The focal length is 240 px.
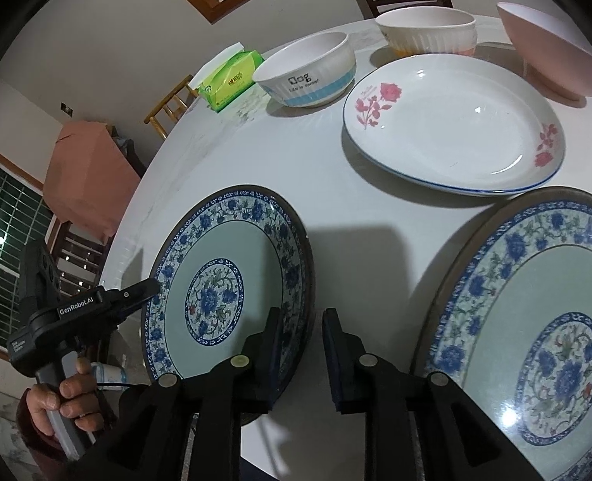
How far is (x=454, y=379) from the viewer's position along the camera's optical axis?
0.077 metres

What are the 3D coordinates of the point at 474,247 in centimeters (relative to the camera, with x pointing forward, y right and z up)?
(8.9, 8.3, -0.2)

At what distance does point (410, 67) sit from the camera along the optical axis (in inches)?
6.26

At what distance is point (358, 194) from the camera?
0.160 m

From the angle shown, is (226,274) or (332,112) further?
(332,112)

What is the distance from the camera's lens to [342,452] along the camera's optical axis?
0.092 m

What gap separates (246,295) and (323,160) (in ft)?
0.407

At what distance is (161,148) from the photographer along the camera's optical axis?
52.8cm

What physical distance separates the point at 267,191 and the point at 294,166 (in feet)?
0.162

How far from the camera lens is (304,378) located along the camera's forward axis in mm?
124

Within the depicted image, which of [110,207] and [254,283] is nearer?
[254,283]

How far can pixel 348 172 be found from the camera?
0.568 ft

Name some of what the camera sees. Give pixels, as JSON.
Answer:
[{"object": "ribbed white bowl", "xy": [429, 30]}, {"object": "blue band", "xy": [311, 94]}, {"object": "pink bowl", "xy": [553, 49]}]

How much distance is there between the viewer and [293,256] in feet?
0.481

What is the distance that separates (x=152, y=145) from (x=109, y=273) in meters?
1.956

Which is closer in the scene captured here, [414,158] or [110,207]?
[414,158]

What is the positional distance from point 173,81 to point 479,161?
1.667 metres

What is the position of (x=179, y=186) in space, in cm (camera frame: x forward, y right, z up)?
(32.8, -17.8, 8.5)
